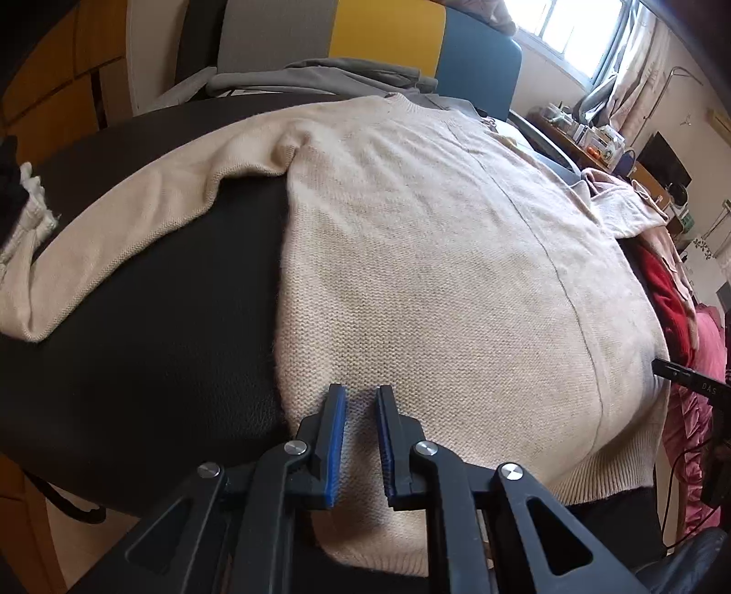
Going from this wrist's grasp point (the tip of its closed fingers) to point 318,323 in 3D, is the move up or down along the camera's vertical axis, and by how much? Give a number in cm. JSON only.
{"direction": "up", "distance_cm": 3.2}

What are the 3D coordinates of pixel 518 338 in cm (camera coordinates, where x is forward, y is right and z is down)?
(15.8, 10.1, 1.3)

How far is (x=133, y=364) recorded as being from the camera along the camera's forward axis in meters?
0.116

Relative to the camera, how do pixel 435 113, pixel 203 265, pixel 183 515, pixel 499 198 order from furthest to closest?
1. pixel 435 113
2. pixel 499 198
3. pixel 203 265
4. pixel 183 515

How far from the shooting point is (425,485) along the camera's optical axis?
2.76 inches

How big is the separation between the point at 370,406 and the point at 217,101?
0.509m

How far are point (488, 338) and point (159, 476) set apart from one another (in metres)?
0.193

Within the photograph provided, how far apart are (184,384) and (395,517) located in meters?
0.118

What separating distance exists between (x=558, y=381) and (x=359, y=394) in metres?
0.130

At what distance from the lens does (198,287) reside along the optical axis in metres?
0.146

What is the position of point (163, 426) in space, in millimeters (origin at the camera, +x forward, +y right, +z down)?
(106, -95, 52)

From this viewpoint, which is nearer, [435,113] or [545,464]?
[545,464]

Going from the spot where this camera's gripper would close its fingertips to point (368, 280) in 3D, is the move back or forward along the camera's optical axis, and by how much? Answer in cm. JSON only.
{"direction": "forward", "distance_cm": 2.8}

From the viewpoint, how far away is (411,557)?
99 mm

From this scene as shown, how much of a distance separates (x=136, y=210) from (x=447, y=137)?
0.363 meters

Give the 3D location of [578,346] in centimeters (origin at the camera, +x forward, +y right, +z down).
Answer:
(16.5, 16.5, 2.1)

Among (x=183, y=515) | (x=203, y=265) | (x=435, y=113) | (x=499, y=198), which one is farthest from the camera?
(x=435, y=113)

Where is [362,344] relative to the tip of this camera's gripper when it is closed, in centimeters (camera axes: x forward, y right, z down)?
(0.9, 0.2, -2.2)

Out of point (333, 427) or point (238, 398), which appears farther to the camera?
point (238, 398)

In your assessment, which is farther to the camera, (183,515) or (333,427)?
(333,427)

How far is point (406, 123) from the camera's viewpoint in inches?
11.88

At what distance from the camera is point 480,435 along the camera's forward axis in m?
0.125

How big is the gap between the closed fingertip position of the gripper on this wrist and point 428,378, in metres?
0.036

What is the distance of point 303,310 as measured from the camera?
142mm

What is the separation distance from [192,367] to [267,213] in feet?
0.381

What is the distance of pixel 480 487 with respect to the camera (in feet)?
0.225

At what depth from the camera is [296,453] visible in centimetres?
7.8
